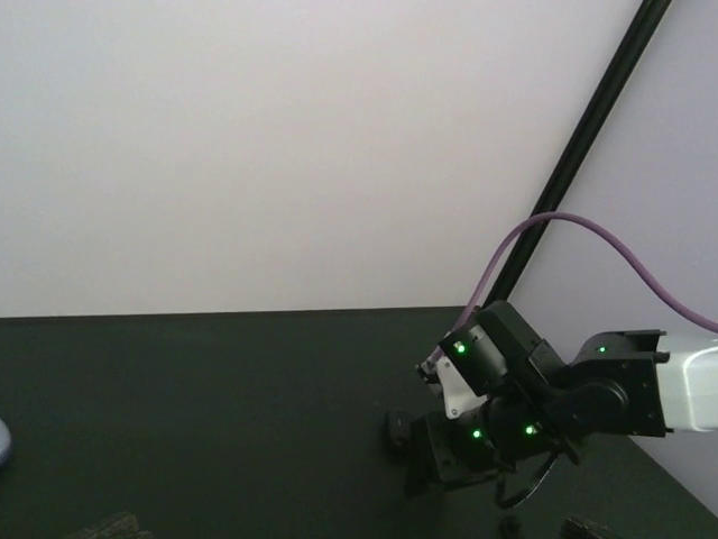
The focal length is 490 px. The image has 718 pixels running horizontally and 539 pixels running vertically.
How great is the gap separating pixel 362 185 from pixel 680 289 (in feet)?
1.654

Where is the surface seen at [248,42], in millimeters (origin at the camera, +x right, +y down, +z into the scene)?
(-122, -251, 536)

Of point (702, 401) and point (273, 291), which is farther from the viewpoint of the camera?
point (273, 291)

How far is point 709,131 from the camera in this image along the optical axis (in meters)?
0.716

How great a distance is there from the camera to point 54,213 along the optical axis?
1.746ft

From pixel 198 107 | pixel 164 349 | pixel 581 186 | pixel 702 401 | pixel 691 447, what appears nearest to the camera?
pixel 702 401

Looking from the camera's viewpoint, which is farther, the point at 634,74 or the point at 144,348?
the point at 634,74

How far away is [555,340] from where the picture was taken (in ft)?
3.014

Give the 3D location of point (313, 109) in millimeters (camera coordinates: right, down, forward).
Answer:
(-58, -201, 615)

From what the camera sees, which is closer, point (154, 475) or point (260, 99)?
point (154, 475)

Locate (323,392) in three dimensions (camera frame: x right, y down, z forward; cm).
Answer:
(-4.6, 15.7, 62.2)

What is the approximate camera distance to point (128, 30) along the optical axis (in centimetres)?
47.6

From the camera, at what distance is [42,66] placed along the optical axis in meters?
0.459

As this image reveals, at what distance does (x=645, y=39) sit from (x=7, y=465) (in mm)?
1013

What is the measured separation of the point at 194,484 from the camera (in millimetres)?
454

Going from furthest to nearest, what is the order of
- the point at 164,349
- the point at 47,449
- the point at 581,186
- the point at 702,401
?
the point at 581,186 → the point at 164,349 → the point at 47,449 → the point at 702,401

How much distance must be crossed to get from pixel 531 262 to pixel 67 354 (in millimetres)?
800

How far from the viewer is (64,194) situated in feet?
1.728

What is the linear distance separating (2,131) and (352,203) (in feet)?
1.397

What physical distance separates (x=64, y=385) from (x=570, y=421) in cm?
48.5

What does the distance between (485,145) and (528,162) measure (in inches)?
4.76

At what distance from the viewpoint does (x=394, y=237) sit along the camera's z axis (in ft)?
2.620

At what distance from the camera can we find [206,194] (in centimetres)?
60.6
